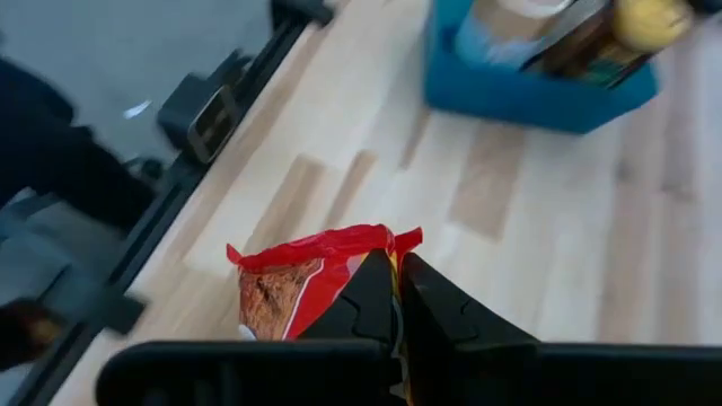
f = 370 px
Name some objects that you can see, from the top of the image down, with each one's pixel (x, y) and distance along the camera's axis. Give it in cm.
white lidded container: [509, 33], 24.9 cm
jar with yellow lid: [614, 44], 26.5 cm
blue plastic bin: [490, 91], 29.7 cm

